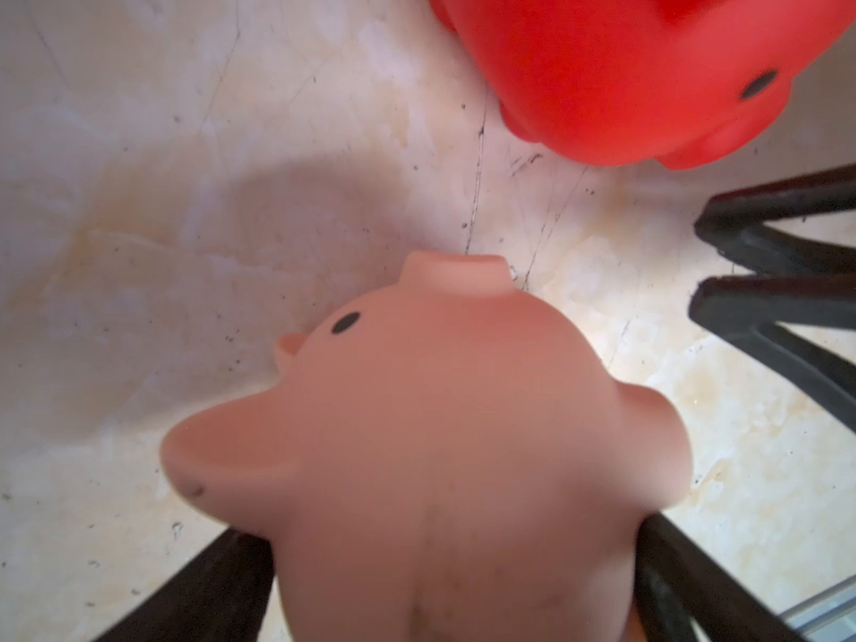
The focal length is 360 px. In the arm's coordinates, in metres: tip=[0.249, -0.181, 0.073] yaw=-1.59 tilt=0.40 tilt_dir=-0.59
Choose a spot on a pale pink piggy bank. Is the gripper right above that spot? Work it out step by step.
Pale pink piggy bank: at (484, 496)
Going straight down, the gripper lands at: (449, 521)
Offset right in the picture: about 0.001 m
Offset up in the picture: about 0.024 m
Picture right, in the arm's axes = (cos(yaw), sin(yaw)) = (cos(-1.59), sin(-1.59)) = (-0.019, -1.000)
Picture up, in the arm's axes = (-sin(yaw), cos(yaw)) = (1.000, -0.019)
Move = offset right * picture right + offset up * picture up = 0.001 * (-0.019, -1.000) + 0.024 * (1.000, -0.019) = (0.024, -0.001) m
New position = tip + move = (0.249, -0.181) + (0.024, -0.001) = (0.273, -0.182) m
Length of the move = sqrt(0.024^2 + (-0.001)^2) = 0.024 m
Lined up (within 0.02 m)? 0.024 >= 0.02, so no
